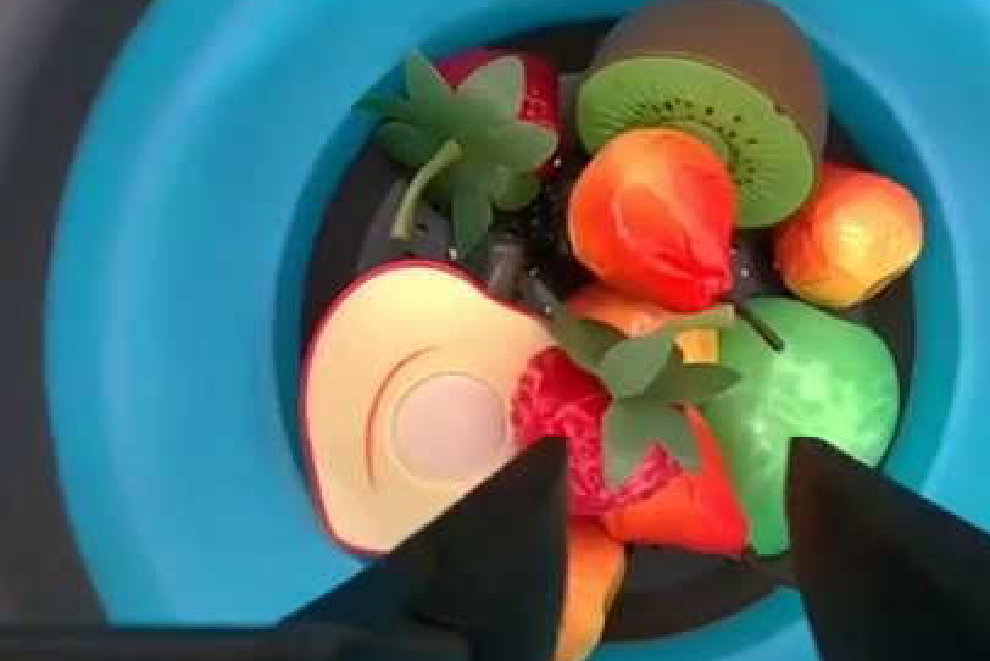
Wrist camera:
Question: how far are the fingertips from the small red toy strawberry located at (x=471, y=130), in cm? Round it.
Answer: Distance from the fingertips to the small red toy strawberry located at (x=471, y=130): 8 centimetres.

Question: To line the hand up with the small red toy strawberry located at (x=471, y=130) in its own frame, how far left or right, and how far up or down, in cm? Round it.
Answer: The alignment correction needed for the small red toy strawberry located at (x=471, y=130) in the end effector's frame is 4 centimetres left and 4 centimetres up.

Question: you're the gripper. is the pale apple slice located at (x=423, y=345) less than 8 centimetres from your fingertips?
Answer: Yes.

